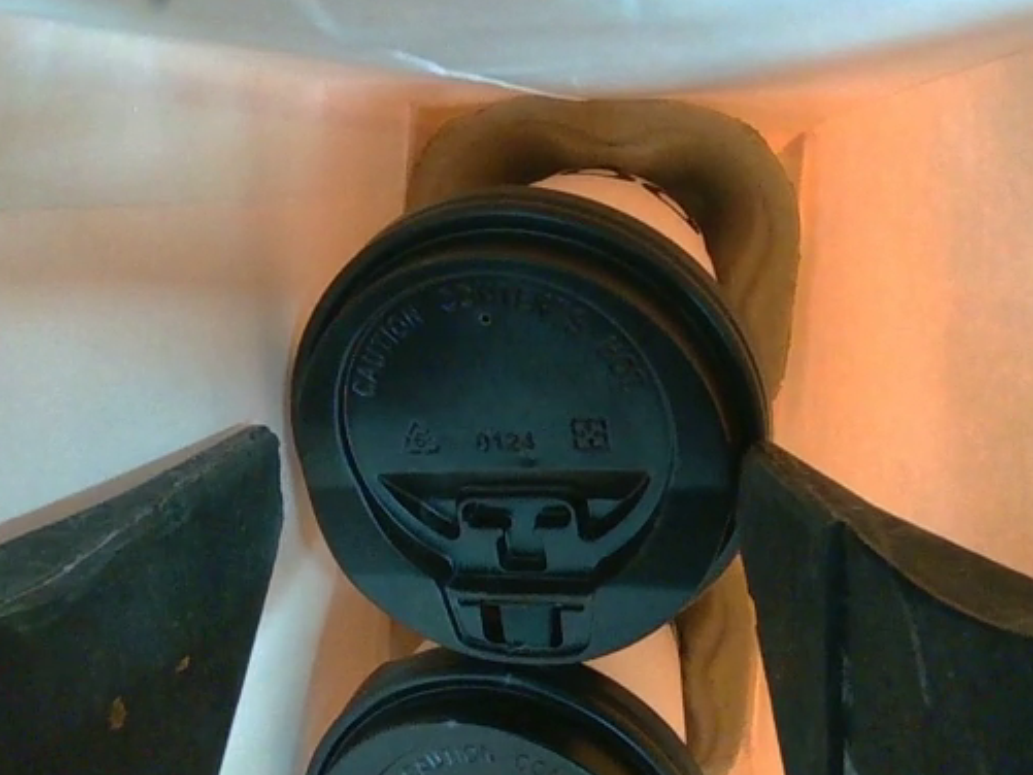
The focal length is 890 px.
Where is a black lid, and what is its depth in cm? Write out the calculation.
Position in the image: (528, 388)
Edge pixels: (470, 651), (574, 199)
Apparent size = √((574 − 470)² + (651 − 199)²) = 464 px
Real size ≈ 7.7 cm
Distance = focal length × real size ÷ apparent size = 890 × 7.7 ÷ 464 = 14.8 cm
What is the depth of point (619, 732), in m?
0.150
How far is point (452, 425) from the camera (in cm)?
14.2
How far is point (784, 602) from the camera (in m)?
0.118
